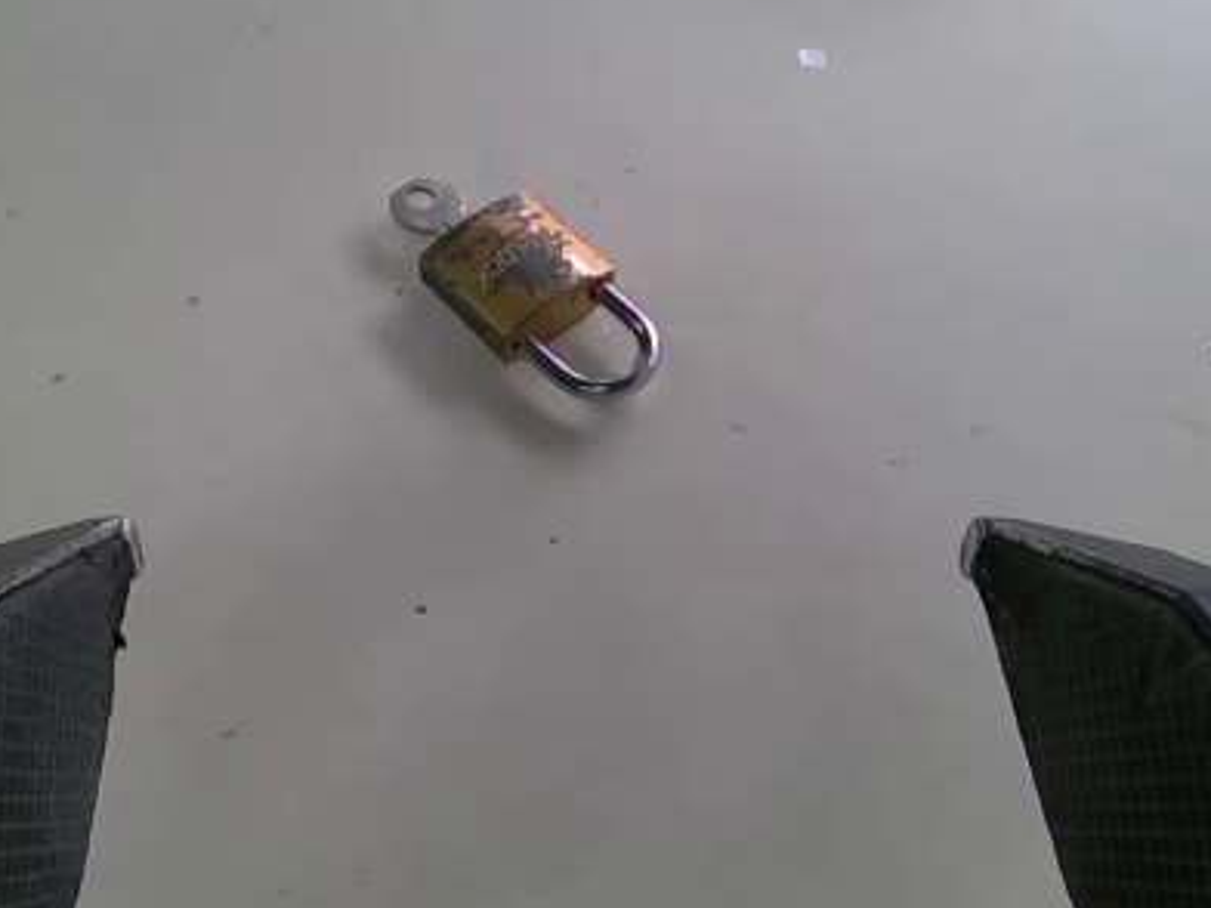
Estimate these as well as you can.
Any idea how wide the brass padlock is?
0.9 inches

